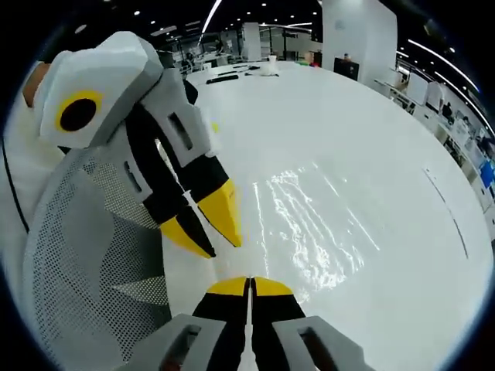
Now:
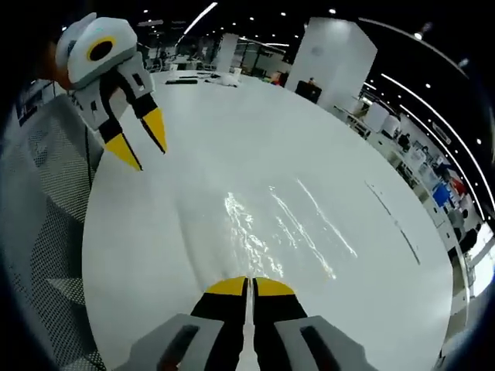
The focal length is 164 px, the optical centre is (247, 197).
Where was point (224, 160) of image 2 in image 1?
[292, 159]
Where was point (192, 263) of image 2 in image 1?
[276, 266]
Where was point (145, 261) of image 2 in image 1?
[231, 268]
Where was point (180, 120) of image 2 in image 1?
[235, 120]
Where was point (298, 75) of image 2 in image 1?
[331, 52]
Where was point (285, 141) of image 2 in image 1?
[342, 131]
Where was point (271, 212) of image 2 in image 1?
[342, 210]
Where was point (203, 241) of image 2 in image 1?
[285, 244]
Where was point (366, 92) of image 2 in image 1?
[400, 61]
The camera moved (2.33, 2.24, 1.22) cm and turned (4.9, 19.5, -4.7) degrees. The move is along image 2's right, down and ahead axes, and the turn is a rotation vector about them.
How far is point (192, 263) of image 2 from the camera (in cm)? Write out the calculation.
Same point in image 1: (276, 266)
Lens distortion: too large to triangulate
Estimated depth ≈ 14.2 cm
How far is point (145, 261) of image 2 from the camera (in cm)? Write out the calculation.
Same point in image 1: (231, 268)
Lens distortion: too large to triangulate
Estimated depth ≈ 12.7 cm
